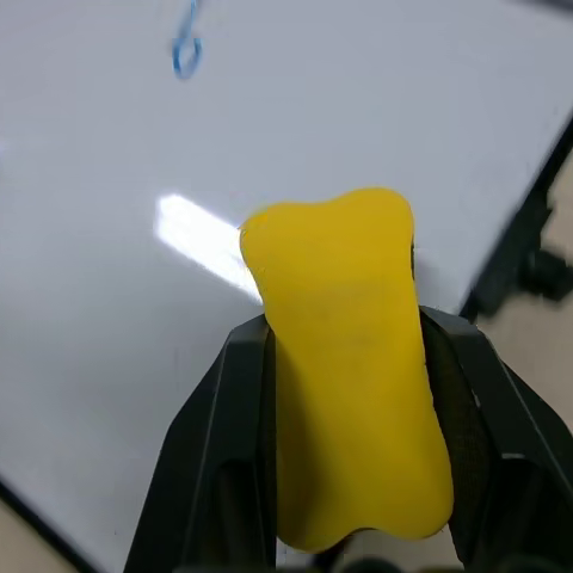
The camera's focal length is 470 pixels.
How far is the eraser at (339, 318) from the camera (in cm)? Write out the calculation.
Physical size ≈ 6.3 cm
Edge pixels: (324, 202), (368, 527)
Size in pixels = sqrt((368 - 324)^2 + (527 - 202)^2) = 328 px
Depth = focal length * physical size / size in pixels = 470 * 6.3 / 328 = 9.0 cm
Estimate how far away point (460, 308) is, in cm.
11.5
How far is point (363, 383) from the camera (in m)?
0.08
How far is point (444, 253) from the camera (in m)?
0.12
